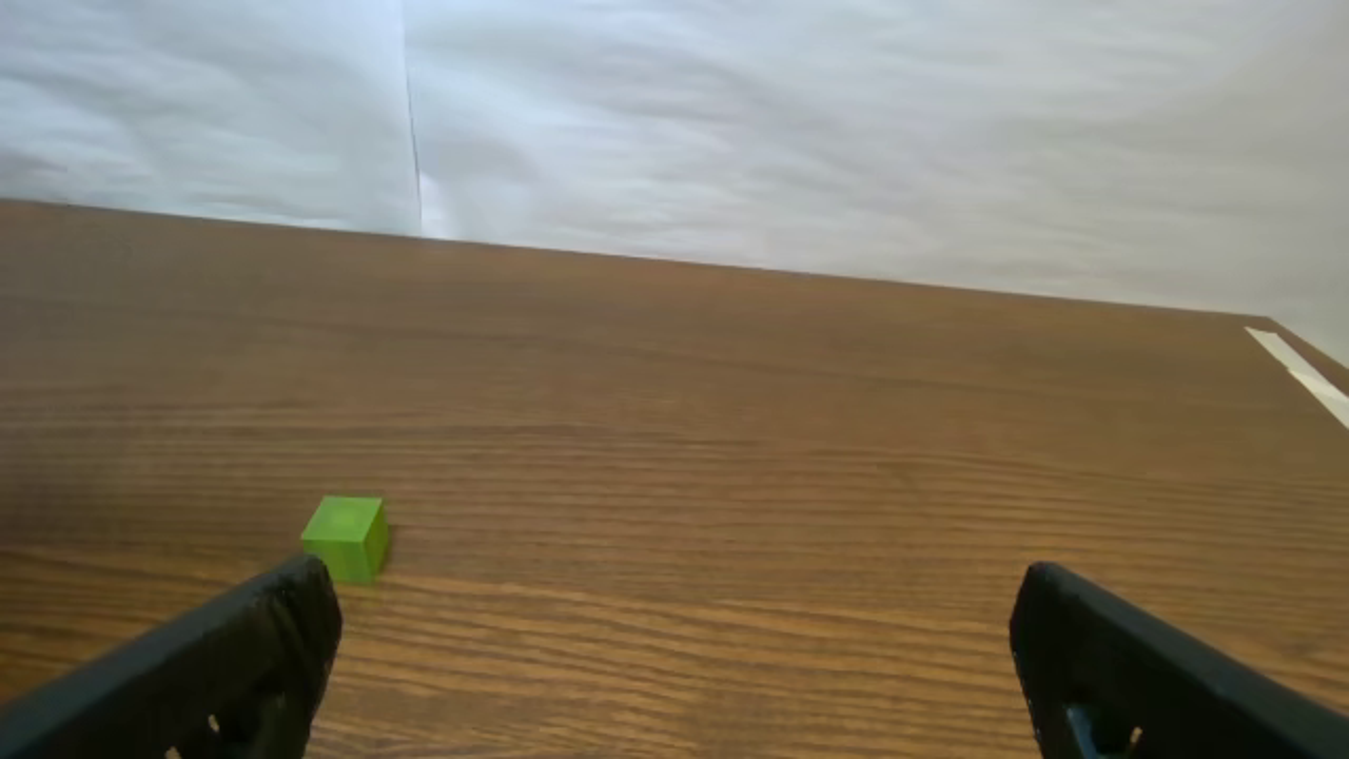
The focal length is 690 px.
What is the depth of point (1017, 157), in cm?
58.2
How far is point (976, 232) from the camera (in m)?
0.62
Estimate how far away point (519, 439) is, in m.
0.40
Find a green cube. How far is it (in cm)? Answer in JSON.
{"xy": [346, 536], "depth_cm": 29.8}
